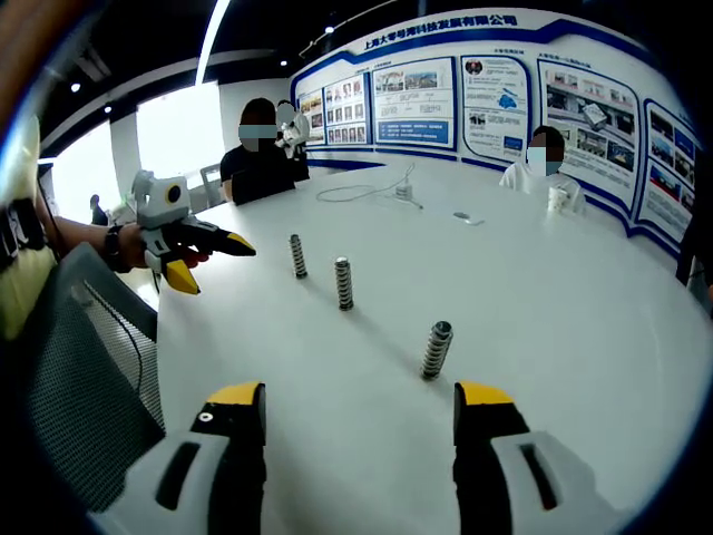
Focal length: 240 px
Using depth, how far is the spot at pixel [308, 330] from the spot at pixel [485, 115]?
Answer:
230.4 cm
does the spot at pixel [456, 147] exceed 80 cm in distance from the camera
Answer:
yes
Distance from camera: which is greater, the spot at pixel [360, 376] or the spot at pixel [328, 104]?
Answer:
the spot at pixel [328, 104]
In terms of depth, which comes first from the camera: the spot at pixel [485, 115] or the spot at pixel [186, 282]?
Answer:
the spot at pixel [186, 282]
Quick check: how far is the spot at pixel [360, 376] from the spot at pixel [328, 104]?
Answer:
405.6 cm
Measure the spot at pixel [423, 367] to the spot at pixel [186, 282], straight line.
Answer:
22.7 cm
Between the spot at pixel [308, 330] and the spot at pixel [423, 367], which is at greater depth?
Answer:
the spot at pixel [308, 330]
